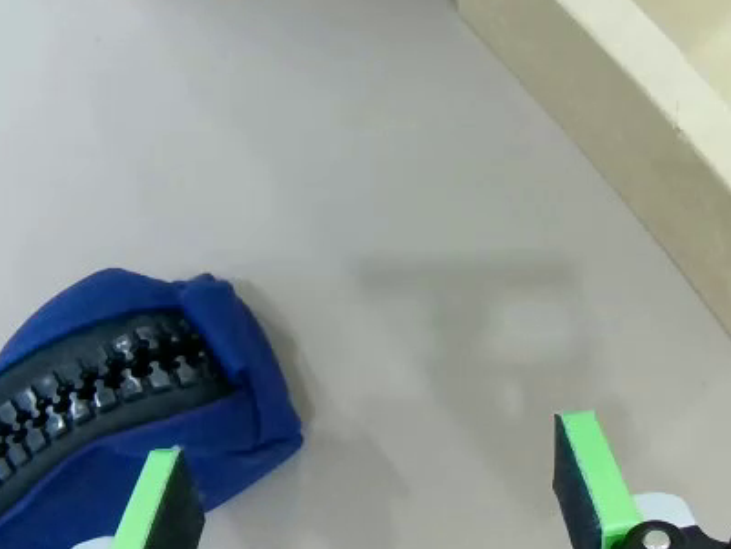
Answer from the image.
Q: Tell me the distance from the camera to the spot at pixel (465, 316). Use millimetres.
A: 248
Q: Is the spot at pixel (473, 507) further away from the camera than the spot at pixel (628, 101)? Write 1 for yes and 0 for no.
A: 1
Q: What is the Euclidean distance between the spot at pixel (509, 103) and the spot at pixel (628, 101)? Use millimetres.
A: 79
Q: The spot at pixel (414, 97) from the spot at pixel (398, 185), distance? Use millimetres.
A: 37
